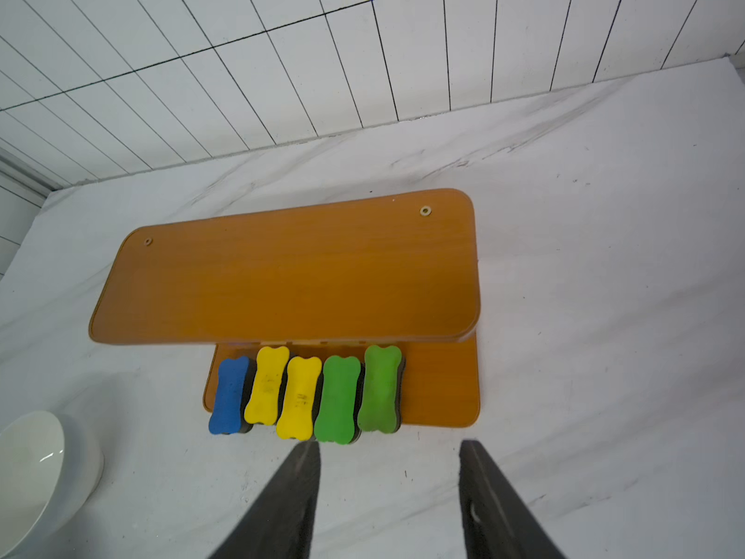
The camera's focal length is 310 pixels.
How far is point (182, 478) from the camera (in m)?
0.328
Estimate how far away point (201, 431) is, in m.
0.344
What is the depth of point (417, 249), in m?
0.202
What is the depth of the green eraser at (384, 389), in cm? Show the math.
Real span ≈ 3.4 cm
Endpoints: (363, 388), (400, 390)
Span in pixels = √((400 - 363)² + (390 - 388)²) = 37 px
Distance from the camera = focal length × real span / span in pixels = 310 × 3.4 / 37 = 28.5 cm
